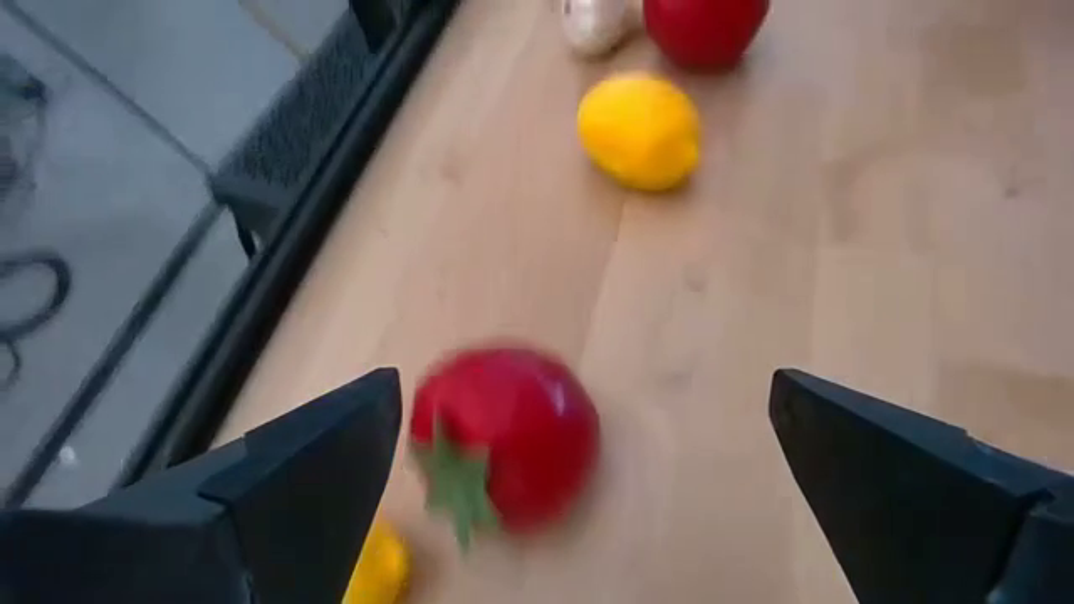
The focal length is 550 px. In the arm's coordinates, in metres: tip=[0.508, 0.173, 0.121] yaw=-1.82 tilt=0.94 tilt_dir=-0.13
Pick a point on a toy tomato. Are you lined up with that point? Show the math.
Toy tomato: at (505, 430)
Going straight down, the gripper lands at: (620, 524)
Error right in the picture ≈ -0.030 m
Error up in the picture ≈ 0.016 m
Picture right, in the arm's axes = (cos(yaw), sin(yaw)) = (cos(-1.82), sin(-1.82)) = (-0.247, -0.969)
Picture up, in the arm's axes = (-sin(yaw), cos(yaw)) = (0.969, -0.247)
Move = error right × picture right + error up × picture up = -0.030 × (-0.247, -0.969) + 0.016 × (0.969, -0.247) = (0.023, 0.025) m
Goal = tip + move = (0.508, 0.173) + (0.023, 0.025) = (0.531, 0.198) m
Distance to move = √(0.023² + 0.025²) = 0.034 m
Lined up (within 0.02 m)? 0.034 ≥ 0.02, so no
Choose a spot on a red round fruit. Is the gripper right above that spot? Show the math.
Red round fruit: at (702, 31)
Going straight down, the gripper lands at: (620, 524)
Error right in the picture ≈ 0.064 m
Error up in the picture ≈ 0.238 m
Picture right, in the arm's axes = (cos(yaw), sin(yaw)) = (cos(-1.82), sin(-1.82)) = (-0.247, -0.969)
Picture up, in the arm's axes = (-sin(yaw), cos(yaw)) = (0.969, -0.247)
Move = error right × picture right + error up × picture up = 0.064 × (-0.247, -0.969) + 0.238 × (0.969, -0.247) = (0.215, -0.121) m
Goal = tip + move = (0.508, 0.173) + (0.215, -0.121) = (0.723, 0.052) m
Distance to move = √(0.215² + (-0.121)²) = 0.247 m
Lined up (within 0.02 m)? 0.247 ≥ 0.02, so no
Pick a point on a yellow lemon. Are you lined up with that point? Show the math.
Yellow lemon: at (640, 123)
Going straight down, the gripper lands at: (620, 524)
Error right in the picture ≈ 0.025 m
Error up in the picture ≈ 0.167 m
Picture right, in the arm's axes = (cos(yaw), sin(yaw)) = (cos(-1.82), sin(-1.82)) = (-0.247, -0.969)
Picture up, in the arm's axes = (-sin(yaw), cos(yaw)) = (0.969, -0.247)
Move = error right × picture right + error up × picture up = 0.025 × (-0.247, -0.969) + 0.167 × (0.969, -0.247) = (0.156, -0.065) m
Goal = tip + move = (0.508, 0.173) + (0.156, -0.065) = (0.664, 0.108) m
Distance to move = √(0.156² + (-0.065)²) = 0.169 m
Lined up (within 0.02 m)? 0.169 ≥ 0.02, so no
